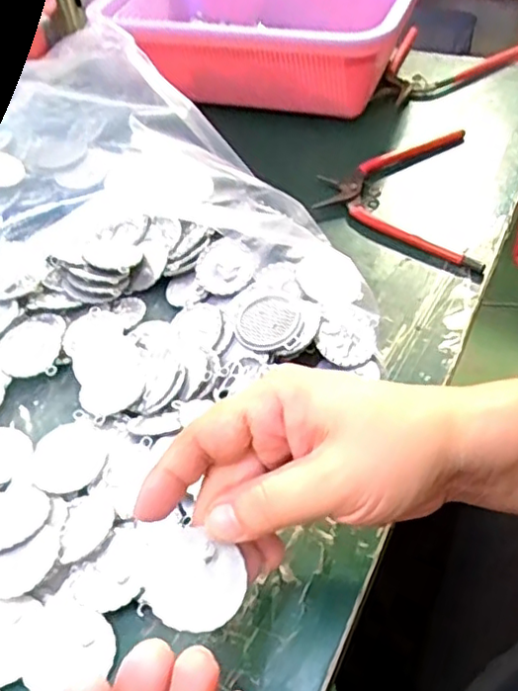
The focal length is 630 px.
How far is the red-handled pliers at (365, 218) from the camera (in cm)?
46.9
